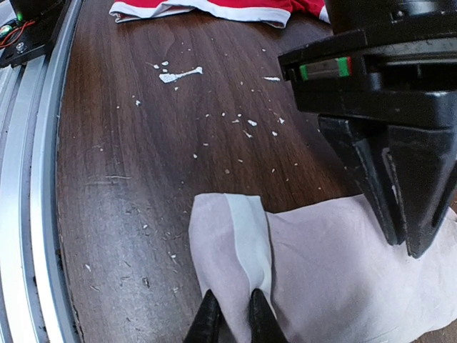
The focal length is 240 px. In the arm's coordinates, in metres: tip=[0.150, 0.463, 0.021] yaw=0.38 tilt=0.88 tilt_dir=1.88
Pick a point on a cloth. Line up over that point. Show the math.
Cloth: at (340, 286)
Going straight down, the gripper lands at: (233, 298)
Gap right in the picture ≈ 0.049 m
Gap up in the picture ≈ 0.002 m
Picture right, in the arm's axes = (cos(yaw), sin(yaw)) = (cos(0.38), sin(0.38)) = (0.929, 0.371)
Picture up, in the arm's axes = (-sin(yaw), cos(yaw)) = (-0.371, 0.929)
Move = gap right * picture right + gap up * picture up = 0.049 * (0.929, 0.371) + 0.002 * (-0.371, 0.929) = (0.045, 0.020) m
Goal = tip + move = (0.150, 0.463) + (0.045, 0.020) = (0.195, 0.483) m
Length of the move = sqrt(0.045^2 + 0.020^2) = 0.049 m
Lined up before the move (within 0.02 m)? 0.049 >= 0.02, so no
